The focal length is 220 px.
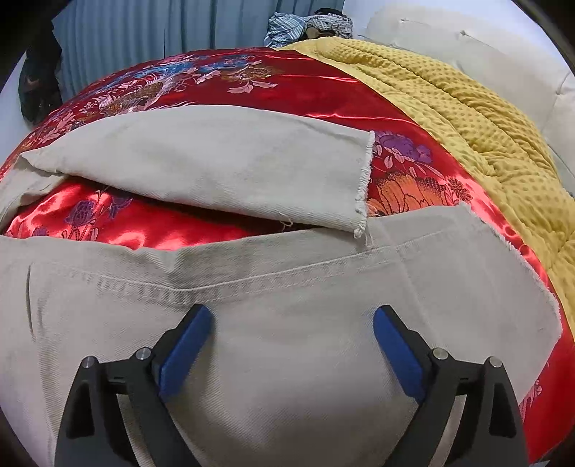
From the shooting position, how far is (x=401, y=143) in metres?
0.209

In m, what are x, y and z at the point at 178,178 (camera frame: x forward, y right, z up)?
(0.124, -0.073, 0.044)

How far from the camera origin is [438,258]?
11.8cm

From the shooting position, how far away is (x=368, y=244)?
0.120 m

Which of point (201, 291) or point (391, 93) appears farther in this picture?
point (391, 93)

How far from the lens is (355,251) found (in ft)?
0.385

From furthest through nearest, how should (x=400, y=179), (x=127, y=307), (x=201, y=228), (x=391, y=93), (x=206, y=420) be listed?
(x=391, y=93), (x=400, y=179), (x=201, y=228), (x=127, y=307), (x=206, y=420)

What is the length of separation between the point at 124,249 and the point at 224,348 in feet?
0.269

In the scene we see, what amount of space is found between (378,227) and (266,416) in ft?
0.387

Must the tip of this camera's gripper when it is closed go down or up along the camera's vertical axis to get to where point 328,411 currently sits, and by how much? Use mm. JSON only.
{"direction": "down", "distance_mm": 33}

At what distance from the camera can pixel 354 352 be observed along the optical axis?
0.089 m

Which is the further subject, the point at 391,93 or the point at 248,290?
the point at 391,93

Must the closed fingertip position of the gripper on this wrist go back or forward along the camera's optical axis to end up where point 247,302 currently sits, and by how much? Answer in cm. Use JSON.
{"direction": "back", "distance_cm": 2.9}

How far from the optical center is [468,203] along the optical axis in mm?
157

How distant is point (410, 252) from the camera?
0.395 ft

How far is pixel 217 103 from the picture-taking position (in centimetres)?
25.0

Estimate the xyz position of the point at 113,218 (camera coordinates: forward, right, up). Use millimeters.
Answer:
(115, -124, 19)

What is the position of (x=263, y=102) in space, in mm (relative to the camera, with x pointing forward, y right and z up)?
(253, -39, 196)

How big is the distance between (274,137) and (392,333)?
14.9cm

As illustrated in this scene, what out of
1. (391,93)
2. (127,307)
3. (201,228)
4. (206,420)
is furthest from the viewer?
(391,93)

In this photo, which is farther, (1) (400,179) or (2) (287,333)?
(1) (400,179)

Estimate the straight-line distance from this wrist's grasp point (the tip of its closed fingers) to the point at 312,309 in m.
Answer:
0.031

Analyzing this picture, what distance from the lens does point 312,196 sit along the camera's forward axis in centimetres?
12.7

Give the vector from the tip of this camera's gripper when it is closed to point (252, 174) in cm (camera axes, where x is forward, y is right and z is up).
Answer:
(0.1, -2.6, 8.1)

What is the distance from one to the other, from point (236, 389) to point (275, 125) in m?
0.180

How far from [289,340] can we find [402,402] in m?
0.063

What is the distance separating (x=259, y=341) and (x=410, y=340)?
64 millimetres
